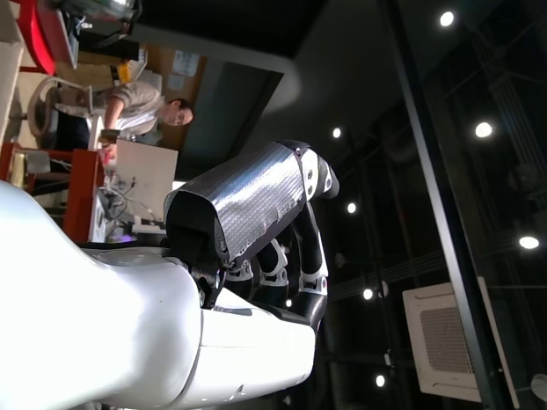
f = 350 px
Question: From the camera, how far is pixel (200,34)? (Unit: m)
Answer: 3.23m.

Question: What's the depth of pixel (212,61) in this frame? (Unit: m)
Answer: 3.95m.

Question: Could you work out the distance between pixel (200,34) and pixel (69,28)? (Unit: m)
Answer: 1.75m.

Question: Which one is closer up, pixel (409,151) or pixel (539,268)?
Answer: Pixel (539,268).

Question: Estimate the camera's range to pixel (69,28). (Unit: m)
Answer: 1.67m.

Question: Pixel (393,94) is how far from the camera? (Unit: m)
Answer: 4.03m.

